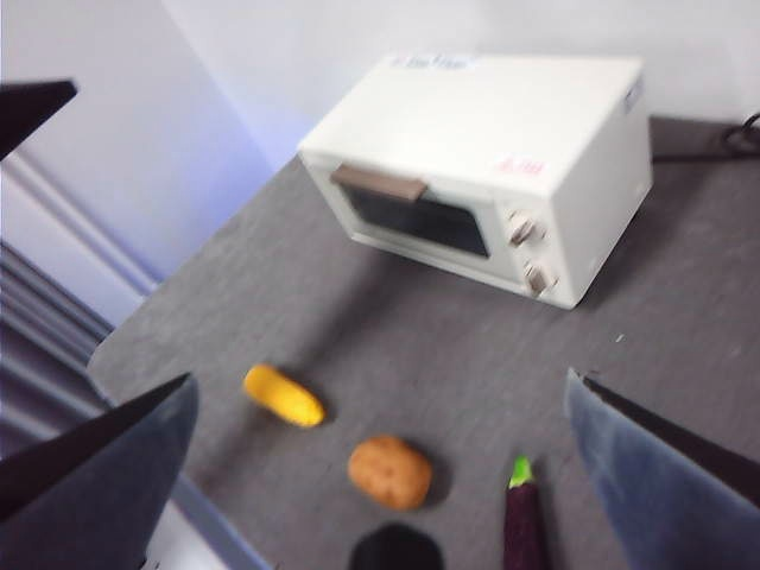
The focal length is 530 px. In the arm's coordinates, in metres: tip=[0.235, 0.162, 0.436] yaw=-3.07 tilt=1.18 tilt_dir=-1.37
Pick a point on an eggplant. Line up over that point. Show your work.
Eggplant: at (524, 525)
Spot straight below the gripper: below the image
Gap right in the image: about 0.004 m
Gap up in the image: about 0.109 m
Image right, in the arm's axes = (cos(yaw), sin(yaw)) = (cos(-3.07), sin(-3.07)) = (-0.997, -0.072)
Image up, in the arm's axes = (-sin(yaw), cos(yaw)) = (0.072, -0.997)
Move = gap right * image right + gap up * image up = 0.004 * (-0.997, -0.072) + 0.109 * (0.072, -0.997) = (0.004, -0.109) m
New position = tip + move = (0.235, 0.162) + (0.004, -0.109) = (0.239, 0.053) m
Distance to move = sqrt(0.004^2 + (-0.109)^2) = 0.109 m
Lined up before the move (within 0.02 m)? 0.109 >= 0.02, so no
